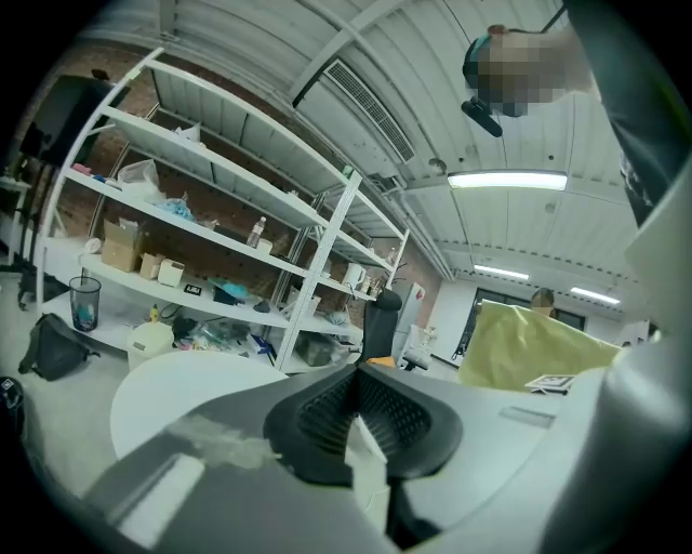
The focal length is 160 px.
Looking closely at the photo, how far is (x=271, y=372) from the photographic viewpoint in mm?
449

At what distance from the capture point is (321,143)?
1542mm

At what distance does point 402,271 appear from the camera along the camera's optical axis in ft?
9.989

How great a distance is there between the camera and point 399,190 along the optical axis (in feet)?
6.395

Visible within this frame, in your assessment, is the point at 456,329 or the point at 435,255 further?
the point at 456,329

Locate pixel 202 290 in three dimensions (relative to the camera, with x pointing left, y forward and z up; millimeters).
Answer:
(1000, 886, -75)

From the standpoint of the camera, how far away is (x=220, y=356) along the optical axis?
39.0 cm

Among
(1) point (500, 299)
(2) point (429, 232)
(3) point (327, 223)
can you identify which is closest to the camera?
(3) point (327, 223)

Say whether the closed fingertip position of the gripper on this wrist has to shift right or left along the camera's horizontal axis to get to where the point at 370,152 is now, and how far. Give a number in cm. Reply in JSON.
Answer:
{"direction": "right", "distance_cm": 20.7}

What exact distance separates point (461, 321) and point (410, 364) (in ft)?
12.537

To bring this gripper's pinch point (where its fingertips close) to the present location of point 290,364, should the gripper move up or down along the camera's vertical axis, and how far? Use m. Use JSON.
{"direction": "down", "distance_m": 0.666}

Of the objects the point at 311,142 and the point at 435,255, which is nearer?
the point at 311,142

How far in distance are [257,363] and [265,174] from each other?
158.0cm

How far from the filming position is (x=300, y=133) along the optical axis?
4.506 feet

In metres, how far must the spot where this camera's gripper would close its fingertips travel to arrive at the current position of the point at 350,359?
1.646

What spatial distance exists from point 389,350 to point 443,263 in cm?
295.6

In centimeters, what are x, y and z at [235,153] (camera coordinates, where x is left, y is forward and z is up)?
(102.1, 105.4, 112.3)

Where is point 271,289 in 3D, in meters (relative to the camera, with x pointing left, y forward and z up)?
(0.798, 1.567, -0.101)

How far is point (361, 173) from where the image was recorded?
1.868 m

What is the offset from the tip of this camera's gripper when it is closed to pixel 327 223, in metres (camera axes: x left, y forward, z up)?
(0.181, 1.060, 0.471)

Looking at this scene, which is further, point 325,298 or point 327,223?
point 325,298

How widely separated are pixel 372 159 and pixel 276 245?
4.641ft

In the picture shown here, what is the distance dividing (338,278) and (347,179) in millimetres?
1219

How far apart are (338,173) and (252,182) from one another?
64.3 cm

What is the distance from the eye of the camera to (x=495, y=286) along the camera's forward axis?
3782 millimetres

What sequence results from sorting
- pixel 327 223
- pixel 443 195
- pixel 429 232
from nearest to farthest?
pixel 327 223
pixel 443 195
pixel 429 232

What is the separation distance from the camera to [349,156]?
1659 mm
